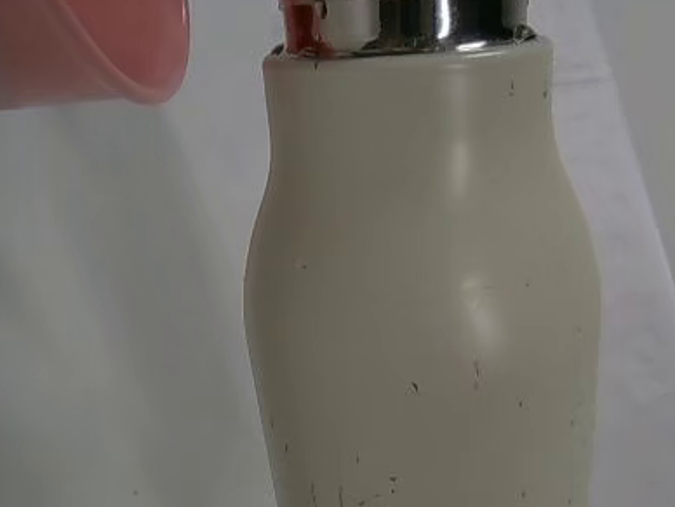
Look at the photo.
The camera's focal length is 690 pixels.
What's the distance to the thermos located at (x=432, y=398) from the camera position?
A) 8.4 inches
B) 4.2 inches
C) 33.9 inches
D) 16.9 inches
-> B
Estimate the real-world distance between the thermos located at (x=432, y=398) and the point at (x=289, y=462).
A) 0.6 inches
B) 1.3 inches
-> B
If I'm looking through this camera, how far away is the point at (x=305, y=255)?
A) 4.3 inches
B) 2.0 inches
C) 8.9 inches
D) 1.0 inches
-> A
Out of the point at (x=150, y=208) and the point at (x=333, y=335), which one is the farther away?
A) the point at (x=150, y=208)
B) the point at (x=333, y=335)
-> A
